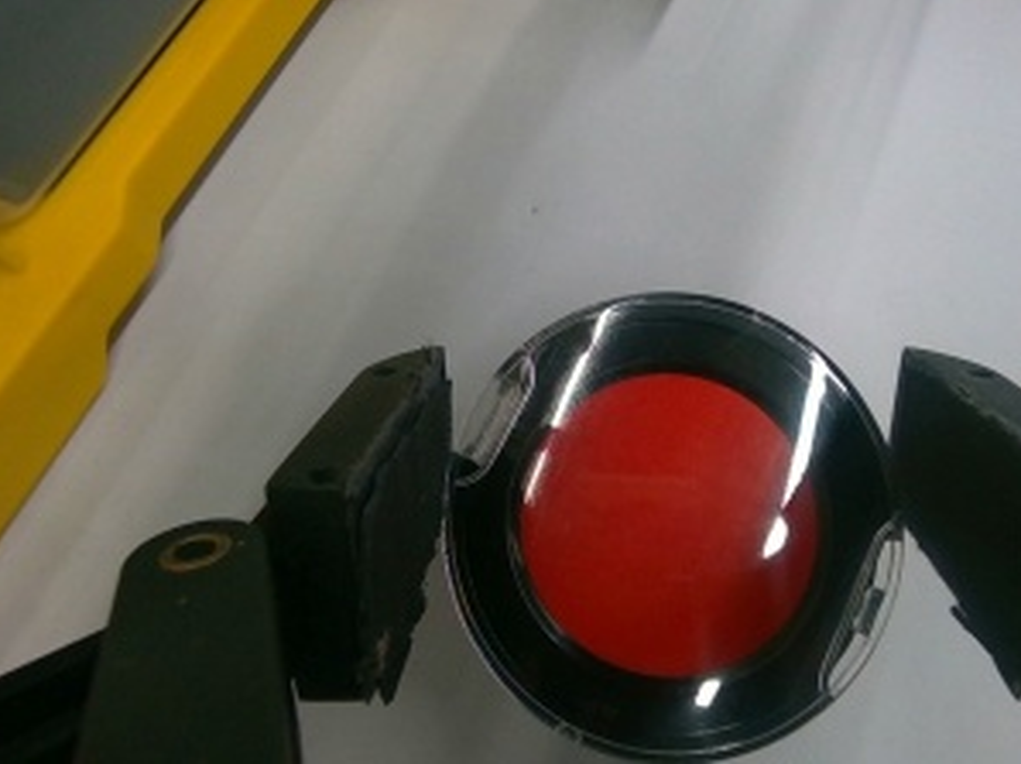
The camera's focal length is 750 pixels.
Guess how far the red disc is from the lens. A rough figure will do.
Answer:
87 millimetres.
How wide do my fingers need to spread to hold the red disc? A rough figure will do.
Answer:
34 millimetres.
